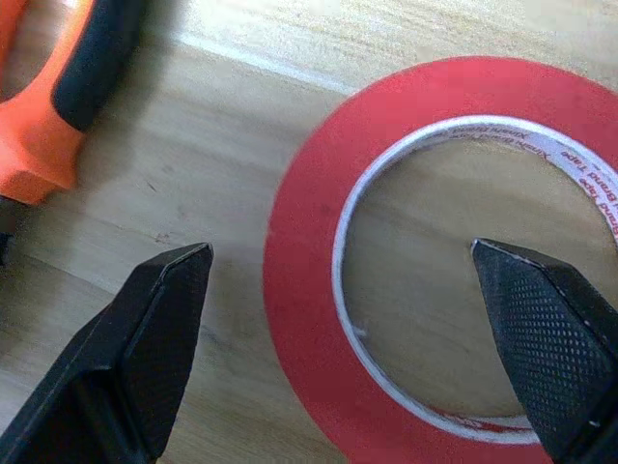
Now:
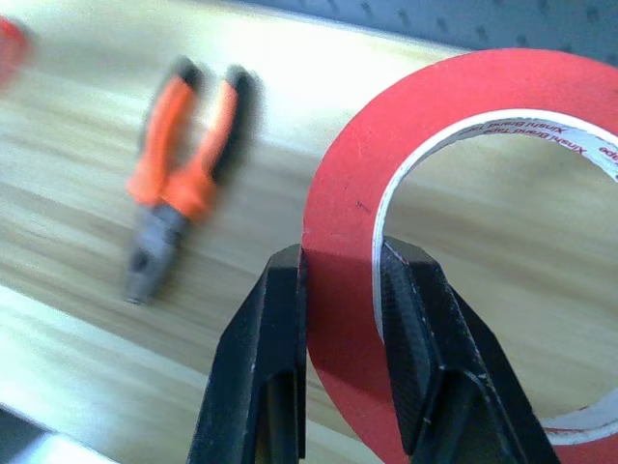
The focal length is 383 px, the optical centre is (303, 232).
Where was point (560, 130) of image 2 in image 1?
moved
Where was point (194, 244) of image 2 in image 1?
[47, 249]
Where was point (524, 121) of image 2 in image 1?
moved
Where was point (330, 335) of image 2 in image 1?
moved
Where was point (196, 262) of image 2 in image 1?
[52, 285]
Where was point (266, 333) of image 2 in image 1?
on the gripper
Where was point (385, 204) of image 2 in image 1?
moved
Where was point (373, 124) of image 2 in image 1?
moved
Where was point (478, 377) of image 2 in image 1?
on the gripper
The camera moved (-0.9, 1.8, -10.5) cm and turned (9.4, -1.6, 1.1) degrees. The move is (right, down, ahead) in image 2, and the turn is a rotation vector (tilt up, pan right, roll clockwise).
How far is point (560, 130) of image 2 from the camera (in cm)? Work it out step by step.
Same point in image 1: it moved, so can't triangulate
Depth ≈ 9.5 cm
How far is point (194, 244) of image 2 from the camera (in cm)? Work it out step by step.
Same point in image 1: (47, 249)
Lens distortion: small
Corrected for the turn = (47, 249) rotated by (-9.4, 1.6, -1.1) degrees = (58, 317)
Parallax in x = 58 - 194 = -136 px
Pixels from centre = 58 - 303 = -245 px
Depth = (focal length * move right - pixels from centre * move ahead) / parallax = (383 * (-0.9) - (-245) * (-10.5)) / (-136) = (-344.7 - 2572.5) / (-136) = -2917.2 / (-136) = 21.4 cm
